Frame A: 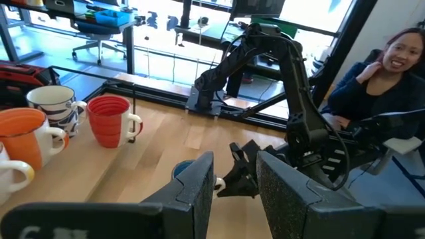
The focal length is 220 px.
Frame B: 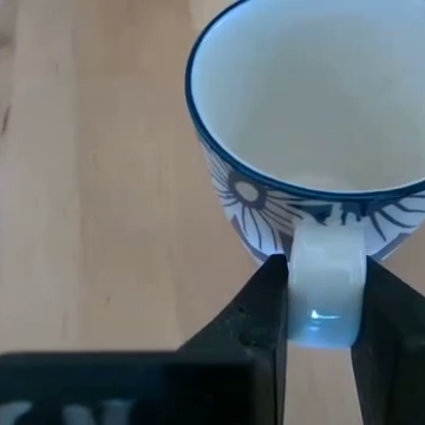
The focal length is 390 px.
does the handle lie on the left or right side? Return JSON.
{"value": "right"}

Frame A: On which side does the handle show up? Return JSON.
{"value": "left"}

